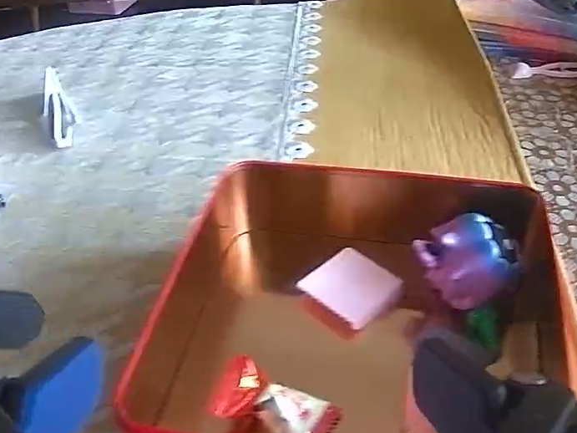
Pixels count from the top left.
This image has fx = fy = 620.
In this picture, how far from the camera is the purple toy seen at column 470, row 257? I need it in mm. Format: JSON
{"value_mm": 293}
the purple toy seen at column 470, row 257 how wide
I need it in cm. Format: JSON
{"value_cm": 4.9}
